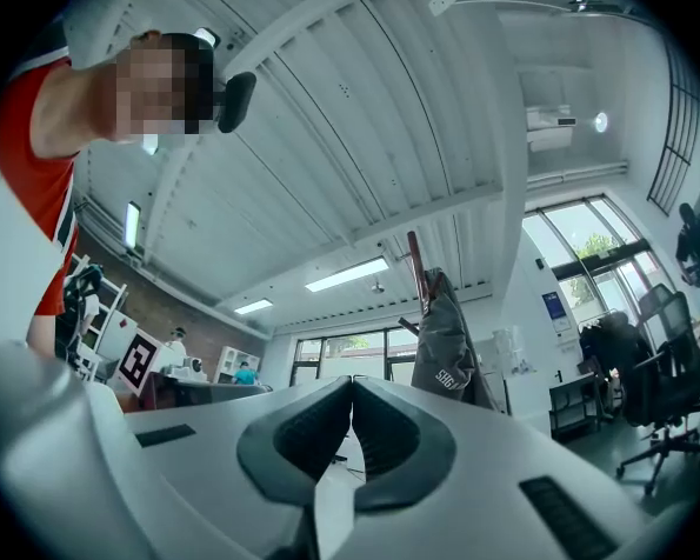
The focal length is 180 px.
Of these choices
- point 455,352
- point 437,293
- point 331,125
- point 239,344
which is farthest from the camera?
point 239,344

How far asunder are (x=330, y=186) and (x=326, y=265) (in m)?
1.203

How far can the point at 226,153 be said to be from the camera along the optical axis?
1.345 metres

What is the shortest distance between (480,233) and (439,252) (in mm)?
589

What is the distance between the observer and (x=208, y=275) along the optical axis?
3058 mm

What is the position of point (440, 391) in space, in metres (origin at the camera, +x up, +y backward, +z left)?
(-0.218, -0.290, -0.176)

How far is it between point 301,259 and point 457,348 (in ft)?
7.807

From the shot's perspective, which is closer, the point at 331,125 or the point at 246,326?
the point at 331,125

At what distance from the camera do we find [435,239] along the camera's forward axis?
2.072 m

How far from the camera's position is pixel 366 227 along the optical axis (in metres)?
2.008

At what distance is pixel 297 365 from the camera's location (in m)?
4.299

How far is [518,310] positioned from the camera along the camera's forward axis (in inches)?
86.28

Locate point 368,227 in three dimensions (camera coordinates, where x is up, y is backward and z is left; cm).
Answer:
(60.3, -199.0, -21.5)

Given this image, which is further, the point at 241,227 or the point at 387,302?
the point at 387,302

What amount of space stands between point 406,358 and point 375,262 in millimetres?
2204

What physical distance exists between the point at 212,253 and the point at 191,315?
219.1 centimetres

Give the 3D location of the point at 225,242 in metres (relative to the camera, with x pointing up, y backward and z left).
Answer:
(0.561, -2.346, 1.874)

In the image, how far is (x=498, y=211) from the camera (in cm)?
151.8

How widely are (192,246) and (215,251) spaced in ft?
1.633

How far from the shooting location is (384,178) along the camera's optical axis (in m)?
1.547

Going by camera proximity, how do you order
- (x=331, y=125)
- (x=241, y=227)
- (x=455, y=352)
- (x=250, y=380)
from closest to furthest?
(x=455, y=352) → (x=331, y=125) → (x=241, y=227) → (x=250, y=380)

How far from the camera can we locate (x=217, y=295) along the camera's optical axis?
370.4cm

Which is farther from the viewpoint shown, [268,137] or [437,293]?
[268,137]
